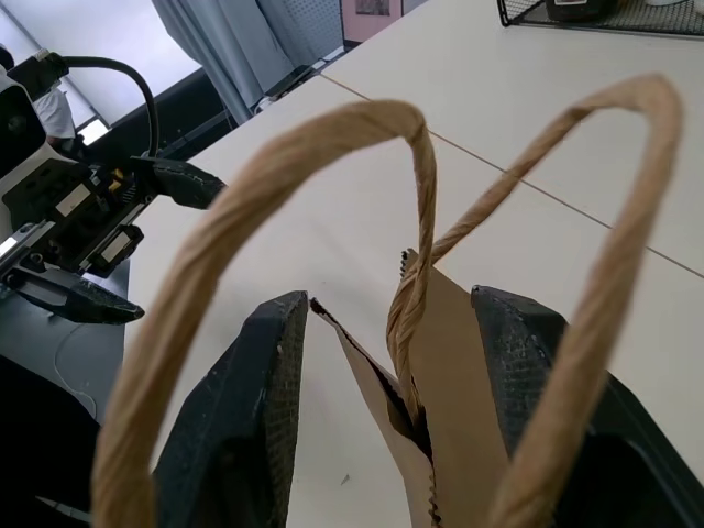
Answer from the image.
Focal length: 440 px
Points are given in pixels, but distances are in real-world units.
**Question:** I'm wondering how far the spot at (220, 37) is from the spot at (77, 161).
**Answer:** 43.1 in

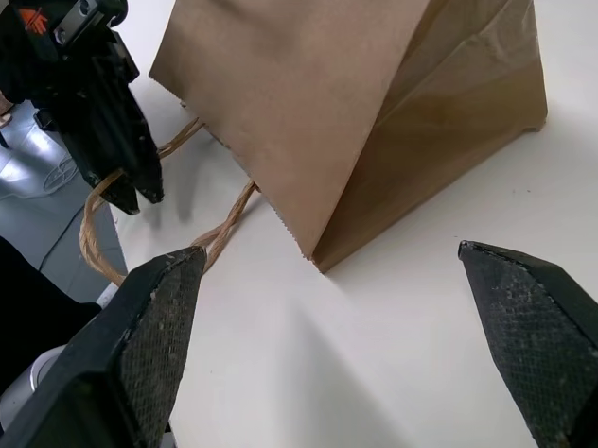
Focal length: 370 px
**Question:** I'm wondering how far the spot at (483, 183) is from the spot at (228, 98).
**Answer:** 4.6 in

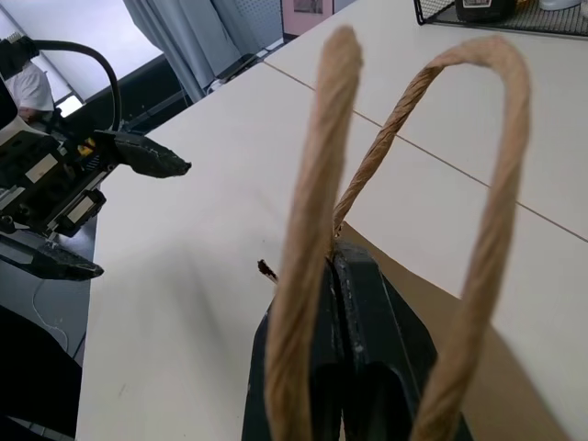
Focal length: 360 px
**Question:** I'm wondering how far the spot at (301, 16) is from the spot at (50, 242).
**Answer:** 40.0 in

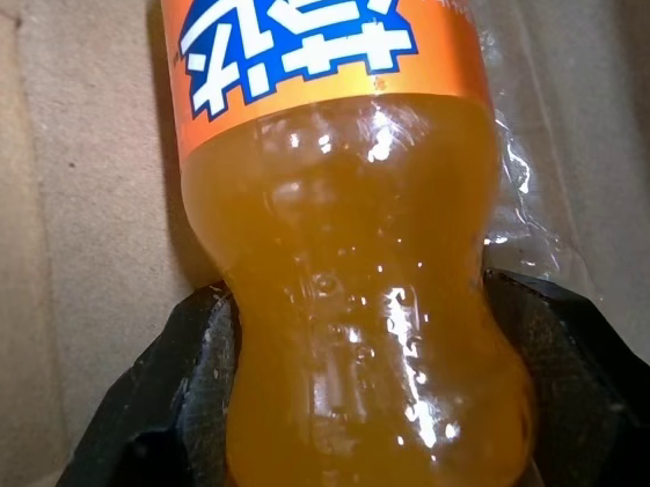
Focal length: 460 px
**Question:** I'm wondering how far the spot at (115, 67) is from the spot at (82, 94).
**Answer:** 0.4 in

